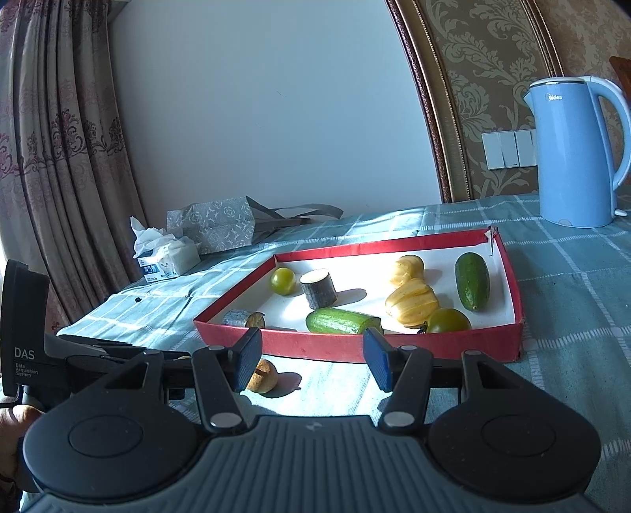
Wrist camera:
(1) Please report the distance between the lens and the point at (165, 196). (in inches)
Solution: ~45.1 inches.
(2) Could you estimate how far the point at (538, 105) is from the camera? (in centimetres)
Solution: ~30.9 centimetres.
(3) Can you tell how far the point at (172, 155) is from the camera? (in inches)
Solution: ~41.2 inches.
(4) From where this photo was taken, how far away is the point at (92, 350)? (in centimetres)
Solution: ~18.6 centimetres.
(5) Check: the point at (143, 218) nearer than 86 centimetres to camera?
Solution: No.
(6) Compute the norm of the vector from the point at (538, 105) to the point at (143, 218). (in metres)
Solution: ~1.477 metres.
